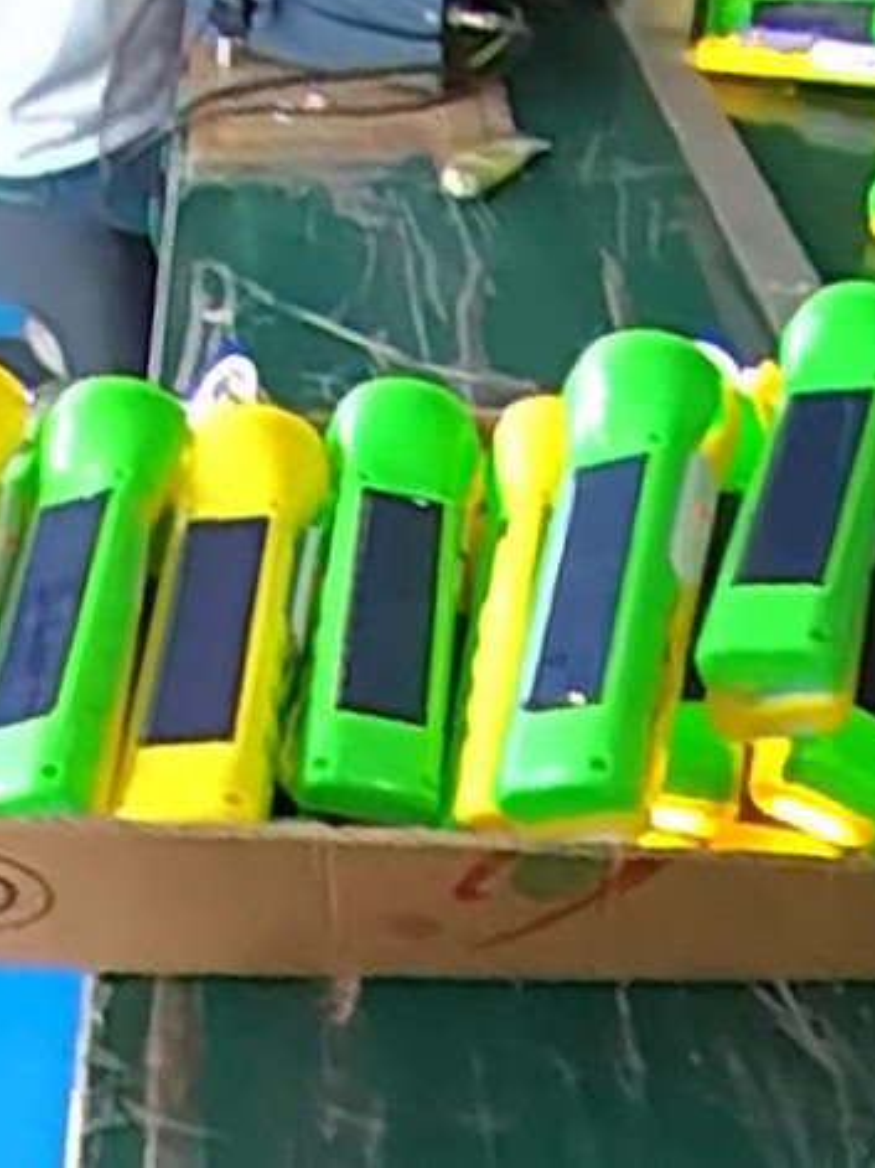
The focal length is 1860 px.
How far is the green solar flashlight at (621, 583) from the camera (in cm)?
55.3
